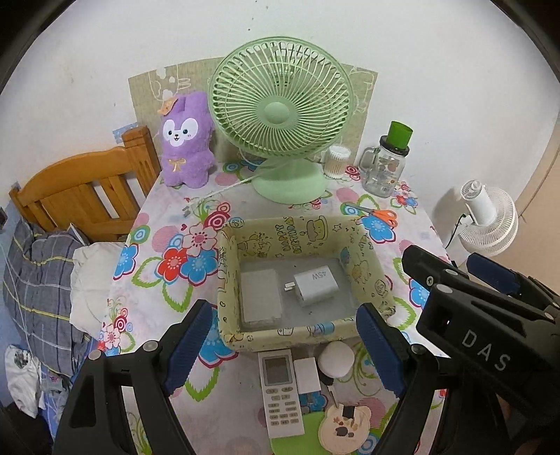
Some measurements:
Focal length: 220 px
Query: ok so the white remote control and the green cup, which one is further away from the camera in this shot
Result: the green cup
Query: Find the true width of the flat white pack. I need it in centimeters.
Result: 5.4 cm
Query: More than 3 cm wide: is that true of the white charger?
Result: yes
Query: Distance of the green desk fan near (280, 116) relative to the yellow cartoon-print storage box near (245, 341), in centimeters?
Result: 27.8 cm
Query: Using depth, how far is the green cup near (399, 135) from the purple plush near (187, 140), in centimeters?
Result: 44.8 cm
